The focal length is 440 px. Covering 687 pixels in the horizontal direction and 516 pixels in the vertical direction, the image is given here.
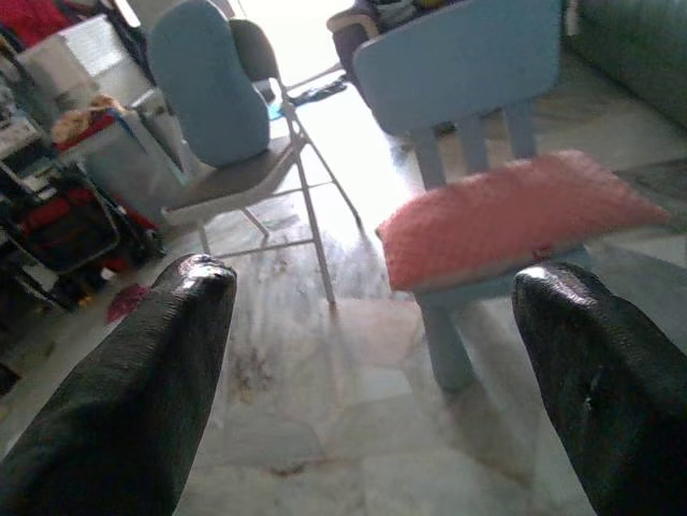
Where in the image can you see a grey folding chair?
(231, 178)

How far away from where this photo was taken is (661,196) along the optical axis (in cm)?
107.5

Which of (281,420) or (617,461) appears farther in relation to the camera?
(281,420)

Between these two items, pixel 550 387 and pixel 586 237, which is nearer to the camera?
pixel 550 387

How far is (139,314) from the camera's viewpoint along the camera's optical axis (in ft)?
0.24

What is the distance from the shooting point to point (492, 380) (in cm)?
89.6

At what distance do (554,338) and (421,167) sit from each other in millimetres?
826

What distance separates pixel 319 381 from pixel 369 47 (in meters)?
0.74

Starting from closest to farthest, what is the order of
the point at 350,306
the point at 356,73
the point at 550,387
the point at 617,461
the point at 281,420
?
1. the point at 617,461
2. the point at 550,387
3. the point at 356,73
4. the point at 281,420
5. the point at 350,306

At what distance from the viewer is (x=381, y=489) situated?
2.711 feet

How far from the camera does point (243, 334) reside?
131.5 cm

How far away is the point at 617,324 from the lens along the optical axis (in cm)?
6.9

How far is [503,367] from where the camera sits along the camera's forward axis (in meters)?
0.91

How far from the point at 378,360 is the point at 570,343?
3.258 feet

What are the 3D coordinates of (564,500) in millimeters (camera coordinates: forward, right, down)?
(709, 356, 400)

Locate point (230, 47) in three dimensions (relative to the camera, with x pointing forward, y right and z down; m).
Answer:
(1.160, -0.309, -0.552)

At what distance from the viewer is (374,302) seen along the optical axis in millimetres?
1197

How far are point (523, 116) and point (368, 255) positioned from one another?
2.200 feet
